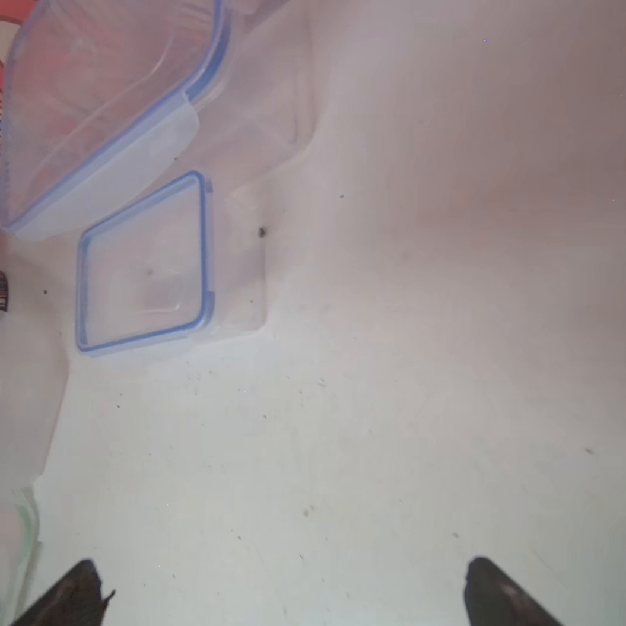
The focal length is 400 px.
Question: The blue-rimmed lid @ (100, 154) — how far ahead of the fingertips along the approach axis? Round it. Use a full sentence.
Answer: The approach depth from the fingertips to the blue-rimmed lid @ (100, 154) is about 18 cm.

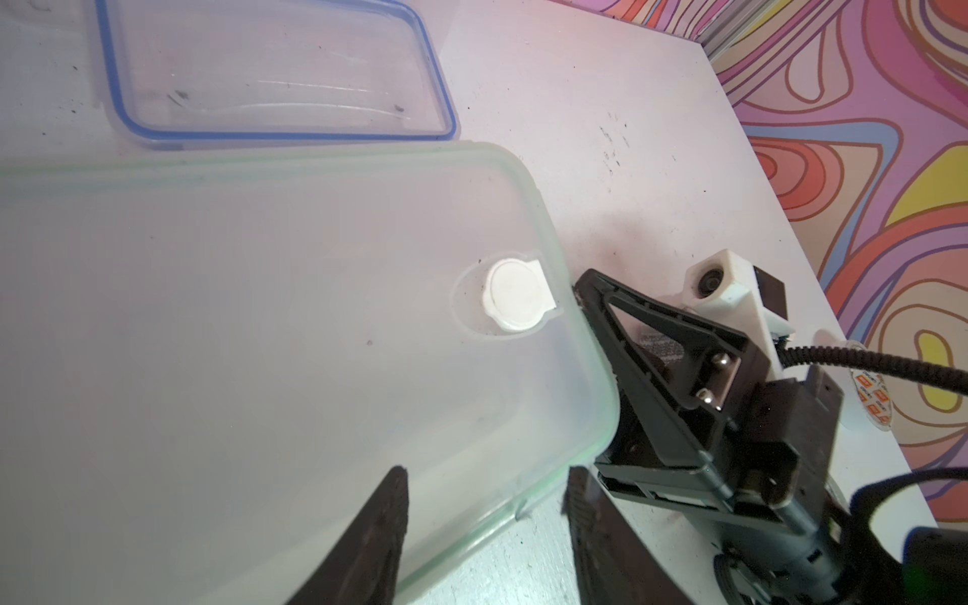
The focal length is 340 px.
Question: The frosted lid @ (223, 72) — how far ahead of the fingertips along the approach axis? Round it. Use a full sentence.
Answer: The approach depth from the fingertips to the frosted lid @ (223, 72) is about 16 cm.

